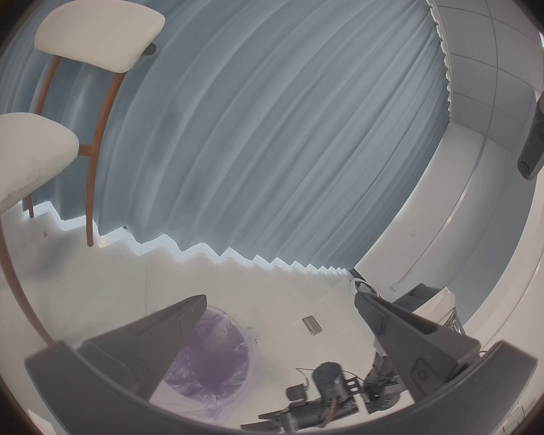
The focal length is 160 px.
Q: How far is the surface at <202, 106> from me, looking through this camera?
A: 18.5 inches
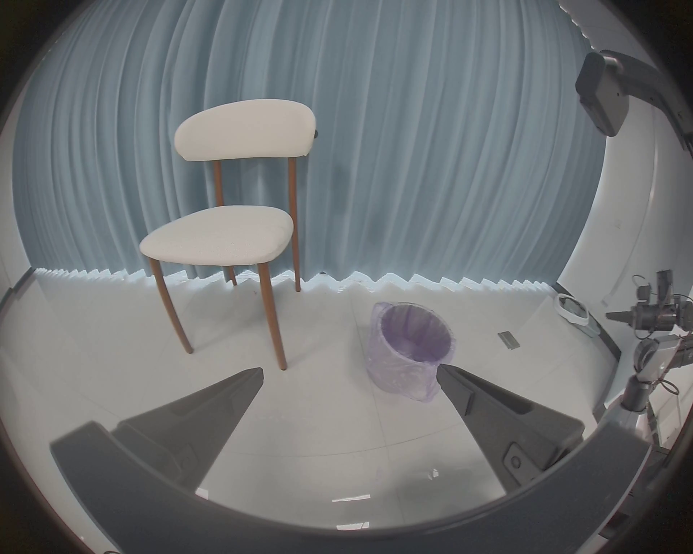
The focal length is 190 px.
Q: How far is the surface at <429, 345> from me, looking through this camera?
A: 21.4 inches
